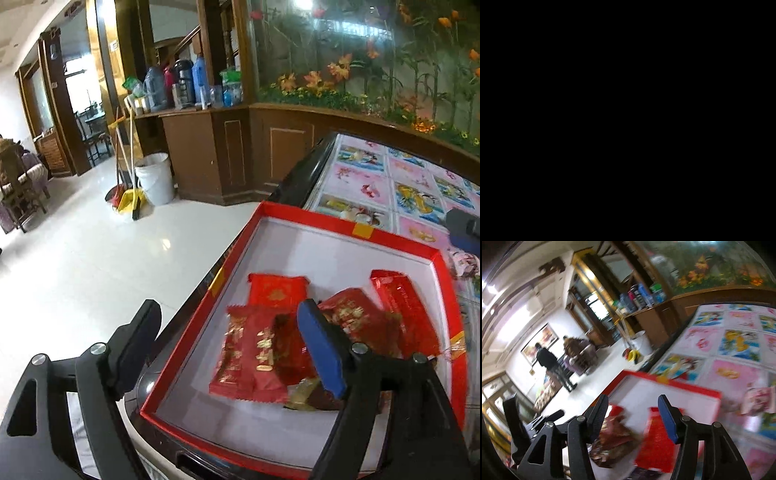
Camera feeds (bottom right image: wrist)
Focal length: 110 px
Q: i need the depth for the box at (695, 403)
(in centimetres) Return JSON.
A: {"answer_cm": 17.0}
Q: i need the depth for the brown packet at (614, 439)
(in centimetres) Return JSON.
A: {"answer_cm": 15.4}
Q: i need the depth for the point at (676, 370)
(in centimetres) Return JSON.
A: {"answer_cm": 26.7}
